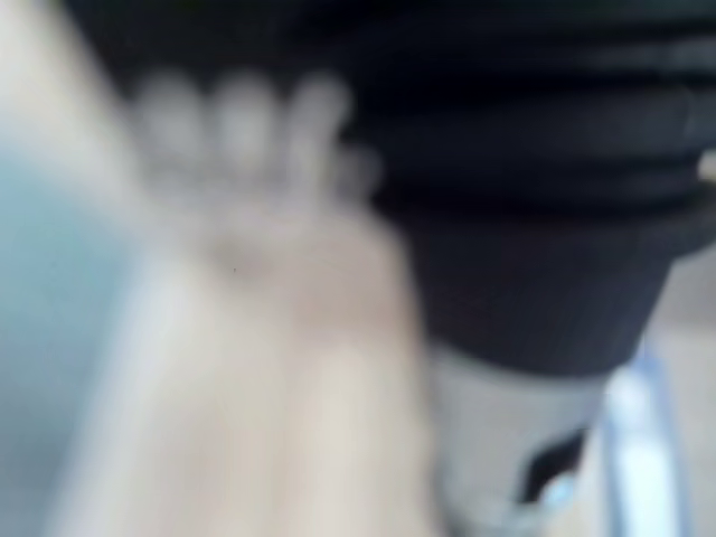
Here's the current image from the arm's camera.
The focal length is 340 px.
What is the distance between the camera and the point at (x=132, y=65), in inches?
The camera is 2.9 in from the point at (x=132, y=65).

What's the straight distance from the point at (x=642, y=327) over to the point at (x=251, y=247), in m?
The distance is about 0.113 m.

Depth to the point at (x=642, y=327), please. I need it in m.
I'd say 0.073 m.

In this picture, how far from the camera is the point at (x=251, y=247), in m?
Maybe 0.119 m.

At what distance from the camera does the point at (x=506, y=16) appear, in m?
The point at (x=506, y=16) sits about 0.070 m away.

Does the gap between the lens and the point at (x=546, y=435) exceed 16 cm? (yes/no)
No.

